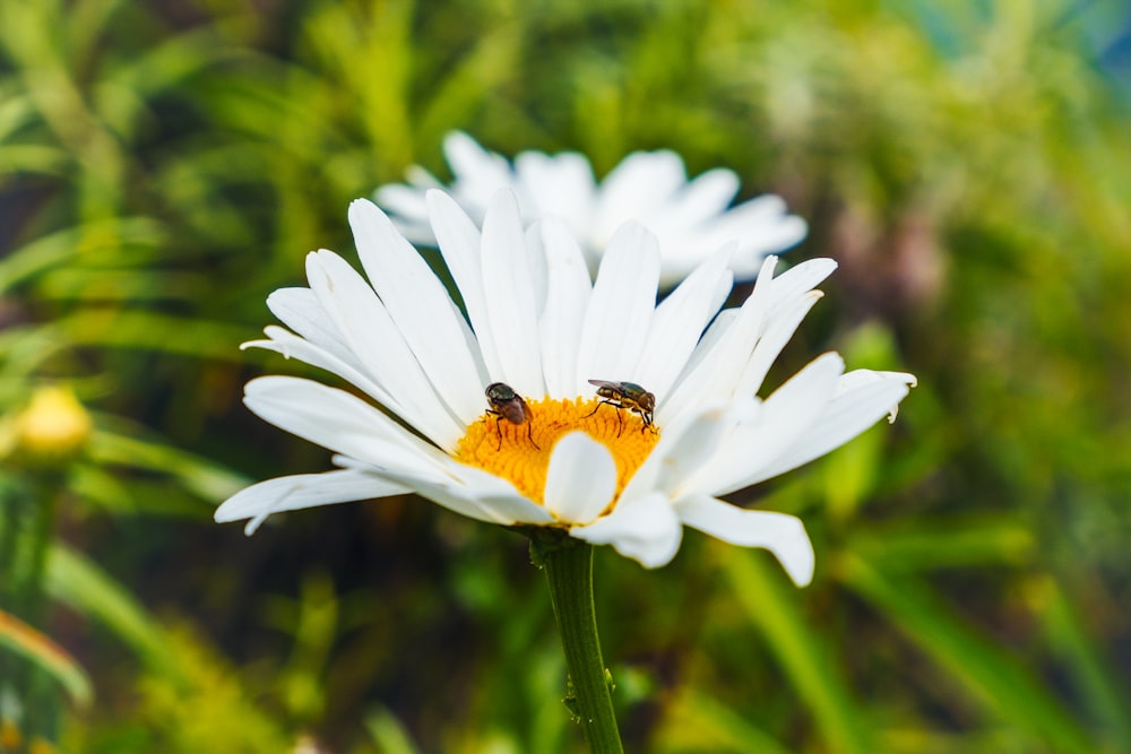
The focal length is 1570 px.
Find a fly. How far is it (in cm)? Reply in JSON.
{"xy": [626, 400], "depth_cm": 16.7}
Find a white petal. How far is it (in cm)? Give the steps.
Position in the image: (417, 310)
Opposite edges: (356, 201), (478, 414)
Span in the image = √((478 - 356)² + (414 - 201)²) = 245 px
Actual span ≈ 2.6 cm
Distance = focal length · actual span / span in the image = 1570 · 2.6 / 245 = 16.7 cm
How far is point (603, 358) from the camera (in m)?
0.177
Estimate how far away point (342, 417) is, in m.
0.141
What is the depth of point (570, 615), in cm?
14.3
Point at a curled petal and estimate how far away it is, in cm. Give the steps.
Position in the image: (753, 531)
Opposite edges: (676, 501), (813, 557)
Span in the image = √((813 - 676)² + (557 - 501)²) = 148 px
Actual span ≈ 1.3 cm
Distance = focal length · actual span / span in the image = 1570 · 1.3 / 148 = 13.8 cm
